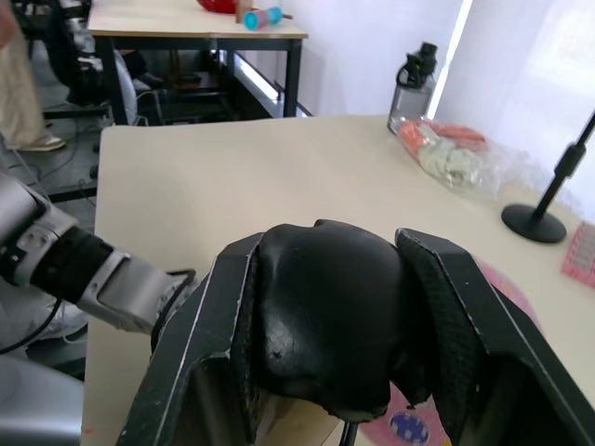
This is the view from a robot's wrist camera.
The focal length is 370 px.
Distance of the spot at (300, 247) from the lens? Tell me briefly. Looks like 8 cm.
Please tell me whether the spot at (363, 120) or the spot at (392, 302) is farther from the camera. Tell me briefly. The spot at (363, 120).
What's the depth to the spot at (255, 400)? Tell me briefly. Looks like 6 cm.
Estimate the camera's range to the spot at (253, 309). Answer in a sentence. The spot at (253, 309) sits about 7 cm away.
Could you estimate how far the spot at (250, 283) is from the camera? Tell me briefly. Roughly 7 cm.
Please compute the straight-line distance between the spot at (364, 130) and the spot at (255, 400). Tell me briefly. Roughly 88 cm.
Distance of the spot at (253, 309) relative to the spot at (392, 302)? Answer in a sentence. That's roughly 3 cm.
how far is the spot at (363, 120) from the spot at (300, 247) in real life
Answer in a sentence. I'd say 92 cm.
